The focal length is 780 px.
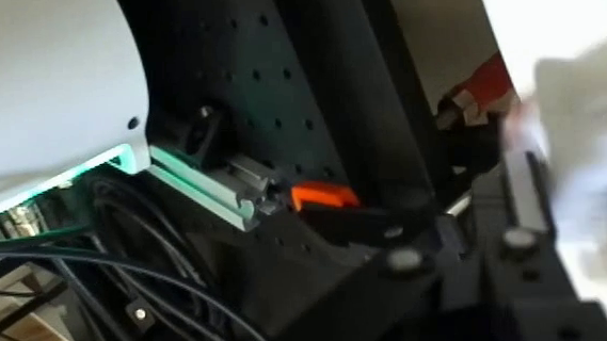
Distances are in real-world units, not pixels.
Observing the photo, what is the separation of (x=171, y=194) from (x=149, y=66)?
0.358ft

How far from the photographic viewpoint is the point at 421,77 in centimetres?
33.3

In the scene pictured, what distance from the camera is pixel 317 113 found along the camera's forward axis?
1.158 ft

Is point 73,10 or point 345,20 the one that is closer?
point 345,20

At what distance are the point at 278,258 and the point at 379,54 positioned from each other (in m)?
0.191

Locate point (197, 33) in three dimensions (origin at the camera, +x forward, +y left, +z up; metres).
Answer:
(0.397, 0.051, 0.068)

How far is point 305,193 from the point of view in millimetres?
381

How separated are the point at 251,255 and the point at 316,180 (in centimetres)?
12.9

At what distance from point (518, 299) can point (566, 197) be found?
64 millimetres

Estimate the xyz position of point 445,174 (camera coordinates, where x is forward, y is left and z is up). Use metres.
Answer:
(0.336, -0.062, -0.002)

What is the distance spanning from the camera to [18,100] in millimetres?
379

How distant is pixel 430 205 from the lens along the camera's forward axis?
13.15 inches

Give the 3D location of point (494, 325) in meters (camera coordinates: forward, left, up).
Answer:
(0.115, -0.028, -0.023)

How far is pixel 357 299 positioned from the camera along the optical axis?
11.4cm

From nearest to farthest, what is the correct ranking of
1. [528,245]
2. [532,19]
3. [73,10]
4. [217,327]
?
[528,245]
[532,19]
[73,10]
[217,327]

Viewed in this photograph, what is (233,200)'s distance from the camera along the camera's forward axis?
0.407 metres

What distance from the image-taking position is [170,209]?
0.552m

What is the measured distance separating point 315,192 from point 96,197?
0.265 m

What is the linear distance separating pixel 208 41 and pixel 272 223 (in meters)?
0.113

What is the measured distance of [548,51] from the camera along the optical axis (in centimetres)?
26.3

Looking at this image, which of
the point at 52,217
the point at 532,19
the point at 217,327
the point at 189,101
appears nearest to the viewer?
the point at 532,19

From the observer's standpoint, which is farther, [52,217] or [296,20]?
[52,217]

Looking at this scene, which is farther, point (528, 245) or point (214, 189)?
point (214, 189)
